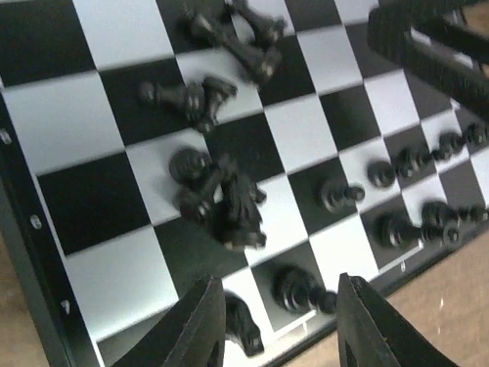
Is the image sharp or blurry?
Somewhat blurry.
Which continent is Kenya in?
Kenya is in Africa.
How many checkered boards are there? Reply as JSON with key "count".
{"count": 1}
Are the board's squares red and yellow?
No, black and white.
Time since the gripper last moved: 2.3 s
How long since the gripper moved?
2.3 s
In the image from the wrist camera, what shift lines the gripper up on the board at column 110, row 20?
left: 2.7 in, up: 2.3 in
